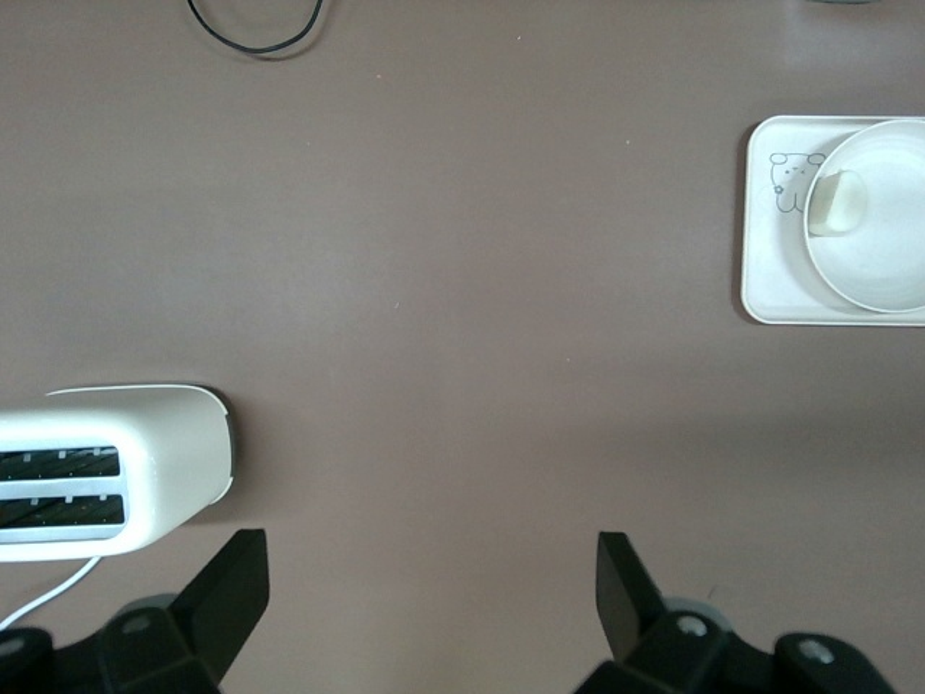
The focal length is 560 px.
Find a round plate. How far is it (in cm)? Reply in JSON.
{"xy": [885, 252], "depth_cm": 59.6}
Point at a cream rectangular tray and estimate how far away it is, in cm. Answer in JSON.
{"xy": [766, 282], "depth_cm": 60.6}
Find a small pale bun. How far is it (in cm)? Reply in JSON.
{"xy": [836, 203], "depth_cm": 58.1}
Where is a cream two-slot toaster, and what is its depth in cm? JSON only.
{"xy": [109, 469], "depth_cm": 49.1}
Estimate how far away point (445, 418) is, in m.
0.621
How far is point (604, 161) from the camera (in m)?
0.600
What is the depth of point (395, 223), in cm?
60.5
